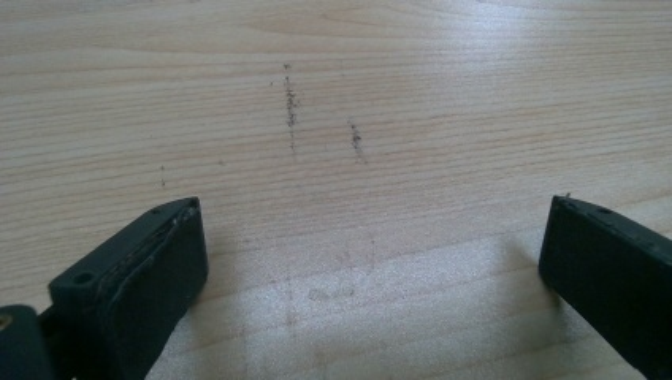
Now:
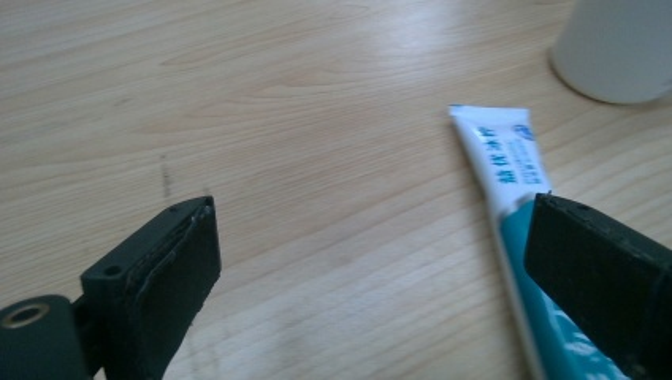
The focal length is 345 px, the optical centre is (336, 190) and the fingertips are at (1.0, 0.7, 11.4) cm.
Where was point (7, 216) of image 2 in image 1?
[58, 110]
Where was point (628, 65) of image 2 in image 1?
out of view
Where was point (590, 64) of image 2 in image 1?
out of view
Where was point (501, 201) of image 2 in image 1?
out of view
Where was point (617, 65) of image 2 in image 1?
out of view
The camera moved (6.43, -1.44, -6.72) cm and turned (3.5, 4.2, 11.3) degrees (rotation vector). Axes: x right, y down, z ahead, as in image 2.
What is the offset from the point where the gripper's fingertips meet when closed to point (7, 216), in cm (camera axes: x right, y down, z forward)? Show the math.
In image 1: (58, 110)
Lens distortion: small
Without the rotation = (58, 110) rotated by (-3.5, -4.2, -11.3) degrees = (7, 189)
Disparity in y = 189 - 216 = -27 px
Pixels from centre = 189 - 190 = -1 px
Depth = (focal length × move down - pixels from centre × move ahead) / disparity = (345 × (-1.44) - (-1) × (-6.72)) / (-27) = (-496.8 - 6.72) / (-27) = -503.52 / (-27) = 18.6 cm
Right of the camera ≈ -17.9 cm
Down from the camera ≈ 1.4 cm
Offset = (right, down, depth) - fingertips = (-17.9, 1.4, 18.6) - (1.0, 0.7, 11.4) = (-18.9, 0.7, 7.2) cm
If I closed now, would that point be between the fingertips? no
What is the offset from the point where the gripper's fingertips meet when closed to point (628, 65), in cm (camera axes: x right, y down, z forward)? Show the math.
In image 1: out of view, so can't triangulate
Depth by eye ≈ 18.1 cm
Right of the camera ≈ 15.5 cm
Down from the camera ≈ -6.6 cm
Offset = (right, down, depth) - fingertips = (15.5, -6.6, 18.1) - (1.0, 0.7, 11.4) = (14.5, -7.3, 6.7) cm
If I closed now, would that point be between the fingertips? no
